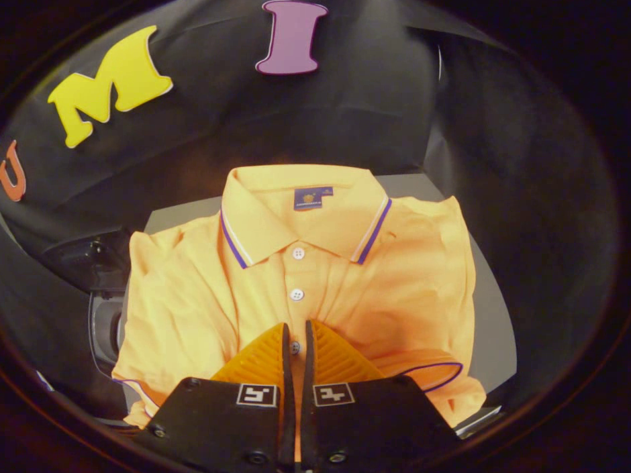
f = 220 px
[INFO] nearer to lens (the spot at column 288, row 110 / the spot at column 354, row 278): spot at column 354, row 278
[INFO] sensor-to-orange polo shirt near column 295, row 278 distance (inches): 6
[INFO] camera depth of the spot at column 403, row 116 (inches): 17
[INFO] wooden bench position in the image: Wooden bench not found.
